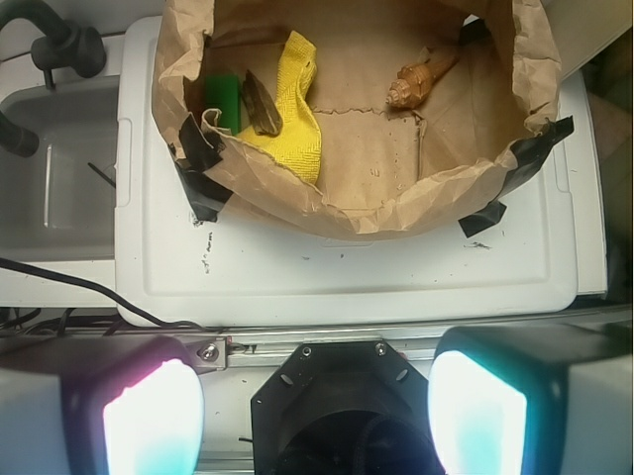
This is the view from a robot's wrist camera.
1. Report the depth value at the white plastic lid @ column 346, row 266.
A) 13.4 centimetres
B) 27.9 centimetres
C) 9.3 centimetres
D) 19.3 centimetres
B) 27.9 centimetres
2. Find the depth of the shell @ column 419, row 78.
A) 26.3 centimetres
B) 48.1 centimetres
A) 26.3 centimetres
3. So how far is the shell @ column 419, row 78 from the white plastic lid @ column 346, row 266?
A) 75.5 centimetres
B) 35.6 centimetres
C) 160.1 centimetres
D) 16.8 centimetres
D) 16.8 centimetres
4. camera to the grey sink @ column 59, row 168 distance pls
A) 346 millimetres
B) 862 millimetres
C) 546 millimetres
A) 346 millimetres
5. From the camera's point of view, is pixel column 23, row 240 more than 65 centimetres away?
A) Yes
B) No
B) No
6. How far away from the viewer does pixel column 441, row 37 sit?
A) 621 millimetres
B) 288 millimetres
B) 288 millimetres
